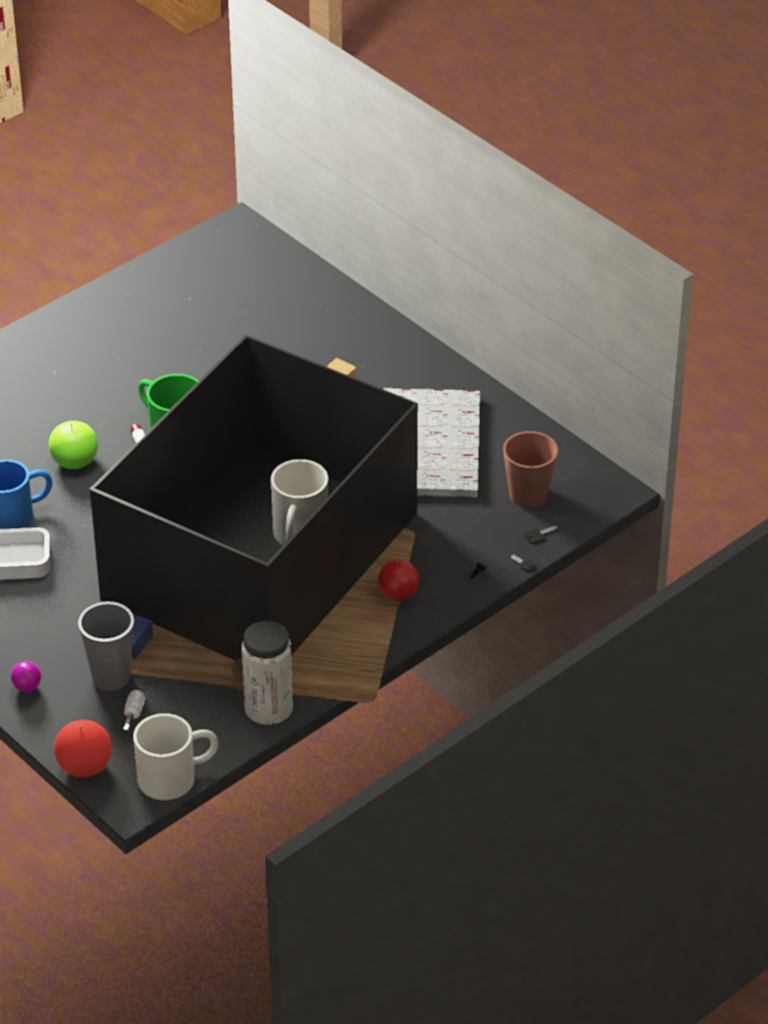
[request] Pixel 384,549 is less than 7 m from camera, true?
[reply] Yep.
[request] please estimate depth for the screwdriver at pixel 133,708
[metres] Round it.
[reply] 4.1
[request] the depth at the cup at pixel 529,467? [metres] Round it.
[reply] 4.4
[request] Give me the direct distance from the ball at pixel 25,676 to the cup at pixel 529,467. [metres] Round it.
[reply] 0.8
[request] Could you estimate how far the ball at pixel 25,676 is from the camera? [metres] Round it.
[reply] 4.2
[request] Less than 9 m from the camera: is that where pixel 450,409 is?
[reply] Yep.
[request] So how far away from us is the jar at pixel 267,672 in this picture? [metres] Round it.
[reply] 4.1
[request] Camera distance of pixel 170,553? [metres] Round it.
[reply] 4.2
